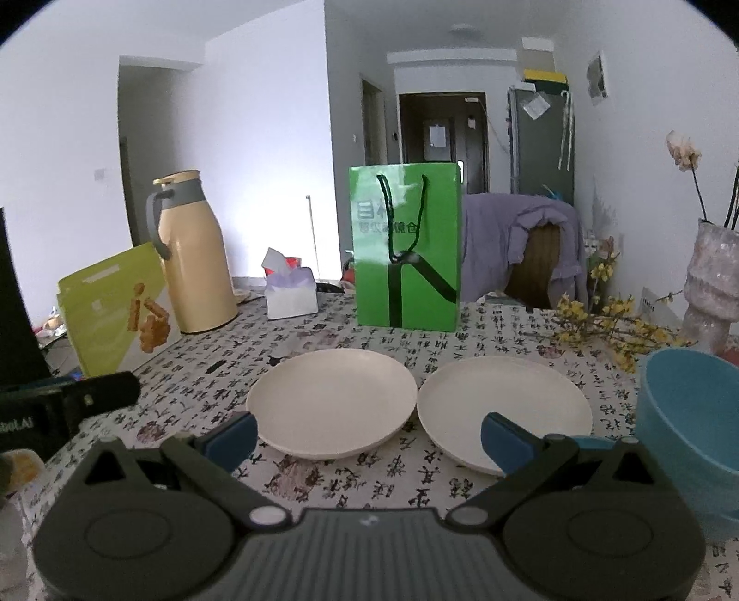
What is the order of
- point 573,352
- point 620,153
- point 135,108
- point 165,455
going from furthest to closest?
point 135,108, point 620,153, point 573,352, point 165,455

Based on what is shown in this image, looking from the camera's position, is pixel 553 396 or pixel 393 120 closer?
pixel 553 396

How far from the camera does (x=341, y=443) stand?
356mm

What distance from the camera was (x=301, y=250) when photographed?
3084 millimetres

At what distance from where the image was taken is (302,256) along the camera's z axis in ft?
10.19

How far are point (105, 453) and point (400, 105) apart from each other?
5.29 meters

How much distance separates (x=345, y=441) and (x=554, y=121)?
3168mm

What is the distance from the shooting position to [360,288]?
1.956ft

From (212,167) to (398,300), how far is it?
3.29 metres

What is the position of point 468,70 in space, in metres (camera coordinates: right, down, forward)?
(1.355, -3.621, 3.576)

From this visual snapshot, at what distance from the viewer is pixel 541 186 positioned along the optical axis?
8.419ft

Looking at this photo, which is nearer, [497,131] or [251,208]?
[251,208]

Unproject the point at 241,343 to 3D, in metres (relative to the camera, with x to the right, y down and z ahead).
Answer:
(-0.229, 0.018, 0.582)

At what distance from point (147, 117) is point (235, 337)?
13.556ft

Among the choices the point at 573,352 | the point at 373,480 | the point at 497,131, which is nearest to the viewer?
the point at 373,480

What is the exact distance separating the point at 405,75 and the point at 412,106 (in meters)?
0.50

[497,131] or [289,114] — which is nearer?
[289,114]

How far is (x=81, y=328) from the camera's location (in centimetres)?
40.0

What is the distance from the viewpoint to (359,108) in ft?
9.70

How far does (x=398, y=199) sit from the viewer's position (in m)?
0.51

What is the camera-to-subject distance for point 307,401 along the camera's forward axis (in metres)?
0.43

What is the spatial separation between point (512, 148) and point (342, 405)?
10.019 feet

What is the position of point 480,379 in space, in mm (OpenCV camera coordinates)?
(142, 60, 429)
